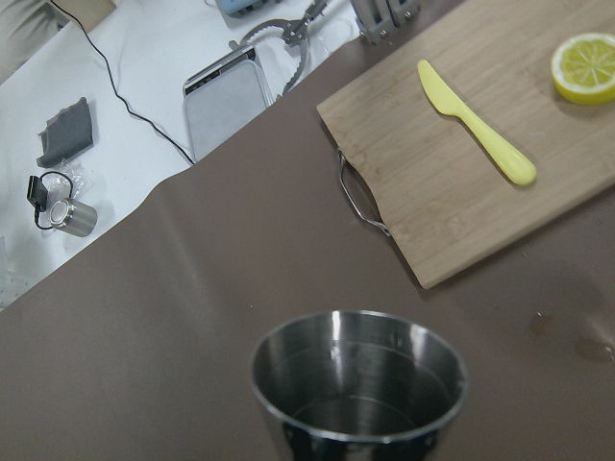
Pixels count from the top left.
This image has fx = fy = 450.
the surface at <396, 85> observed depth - 48 centimeters
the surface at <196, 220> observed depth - 55 centimeters
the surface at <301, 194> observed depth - 50 centimeters
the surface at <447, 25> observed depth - 47 centimeters
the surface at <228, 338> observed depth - 48 centimeters
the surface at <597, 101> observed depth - 38 centimeters
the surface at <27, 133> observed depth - 96 centimeters
